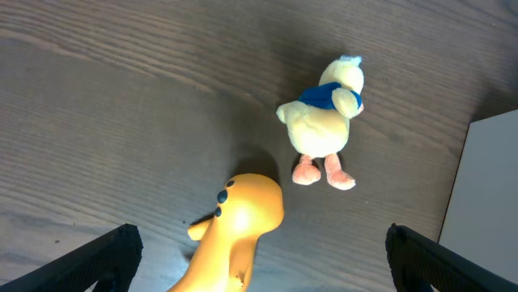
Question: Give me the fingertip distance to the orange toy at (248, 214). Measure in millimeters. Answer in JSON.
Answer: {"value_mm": 150}

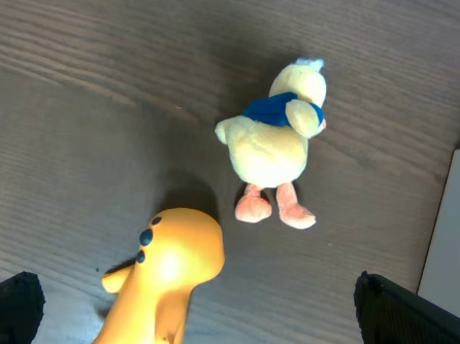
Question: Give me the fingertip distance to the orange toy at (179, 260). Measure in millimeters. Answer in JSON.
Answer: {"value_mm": 150}

